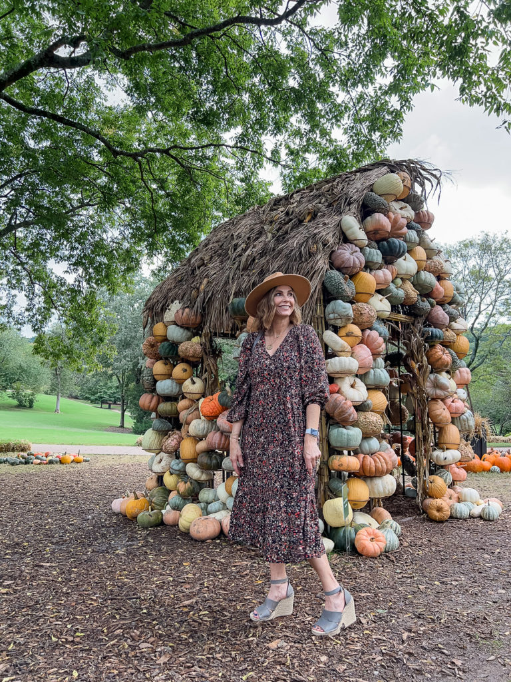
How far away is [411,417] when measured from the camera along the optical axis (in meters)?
6.79

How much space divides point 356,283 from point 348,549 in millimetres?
2487

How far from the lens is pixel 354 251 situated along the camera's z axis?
4613 millimetres

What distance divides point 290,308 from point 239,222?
364 cm

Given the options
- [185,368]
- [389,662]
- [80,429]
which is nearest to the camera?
[389,662]

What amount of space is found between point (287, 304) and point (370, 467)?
7.29ft

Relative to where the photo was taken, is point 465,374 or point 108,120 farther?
point 108,120

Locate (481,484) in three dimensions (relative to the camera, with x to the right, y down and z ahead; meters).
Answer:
(4.02, 2.55, 8.24)

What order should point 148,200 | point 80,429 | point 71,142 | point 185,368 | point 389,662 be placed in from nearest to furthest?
1. point 389,662
2. point 185,368
3. point 71,142
4. point 148,200
5. point 80,429

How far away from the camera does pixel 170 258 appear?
10406 mm

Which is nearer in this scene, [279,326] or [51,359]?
[279,326]

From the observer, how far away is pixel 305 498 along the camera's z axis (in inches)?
106

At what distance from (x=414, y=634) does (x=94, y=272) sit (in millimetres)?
9484

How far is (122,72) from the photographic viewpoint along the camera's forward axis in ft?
23.6

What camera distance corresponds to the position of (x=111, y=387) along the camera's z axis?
42.2 meters

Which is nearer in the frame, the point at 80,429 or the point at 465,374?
the point at 465,374

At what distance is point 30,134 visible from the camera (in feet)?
28.1

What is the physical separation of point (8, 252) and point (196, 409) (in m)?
7.77

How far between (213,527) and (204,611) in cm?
162

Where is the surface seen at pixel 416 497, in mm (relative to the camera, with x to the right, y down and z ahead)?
(2125, 2064, 6129)

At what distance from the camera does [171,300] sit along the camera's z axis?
587 cm

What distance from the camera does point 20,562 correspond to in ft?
13.5

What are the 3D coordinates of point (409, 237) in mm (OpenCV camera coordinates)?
(1832, -1231, 5512)
